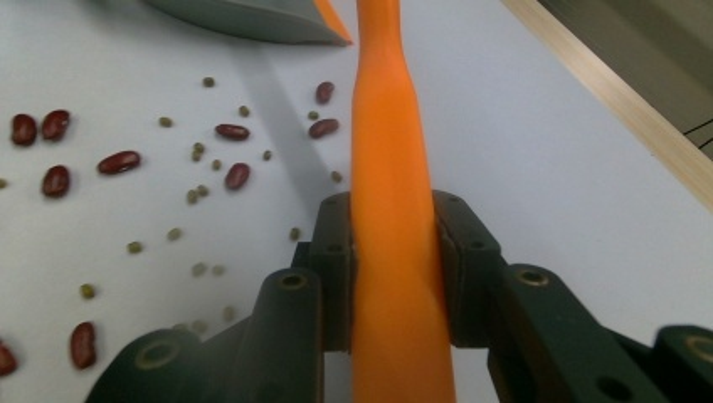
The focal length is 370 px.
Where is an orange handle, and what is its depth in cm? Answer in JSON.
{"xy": [399, 331], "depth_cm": 7.4}
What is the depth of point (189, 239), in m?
0.14
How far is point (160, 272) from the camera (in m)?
0.14
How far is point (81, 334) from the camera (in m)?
0.12
